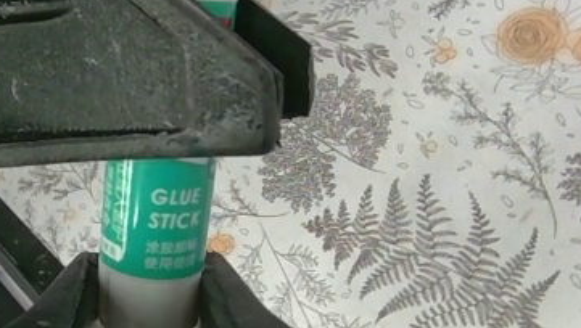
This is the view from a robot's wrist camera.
| the spot at x=224, y=76 distance from viewpoint | 9.8cm |
| the spot at x=564, y=79 observed depth | 47.2cm |
| farther from viewpoint the spot at x=541, y=26 vs the green-and-white glue stick at x=158, y=216 | the spot at x=541, y=26 |
| camera depth of the spot at x=496, y=253 | 45.7cm |
